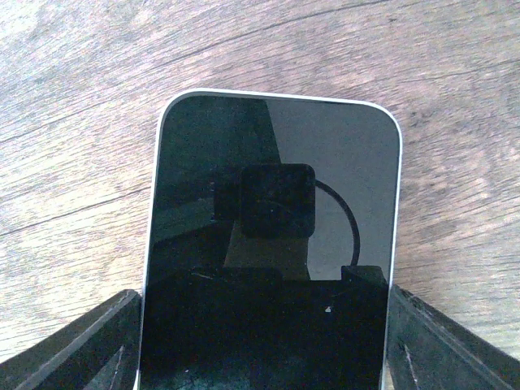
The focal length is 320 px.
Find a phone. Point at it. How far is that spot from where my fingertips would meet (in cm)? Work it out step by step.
Where the fingertips would meet: at (263, 309), depth ~ 9.5 cm
Phone: at (273, 214), depth ~ 9.1 cm
Forward = object depth - fingertip depth = 9.1 - 9.5 = -0.4 cm
Right of the fingertips ~ 0.3 cm
Down from the fingertips ~ -2.9 cm
Total distance = sqrt(forward**2 + right**2 + down**2) = sqrt((-0.4)**2 + 0.3**2 + (-2.9)**2) = 2.9 cm
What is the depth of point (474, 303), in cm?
9.3
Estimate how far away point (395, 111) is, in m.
0.100
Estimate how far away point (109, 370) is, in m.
0.078
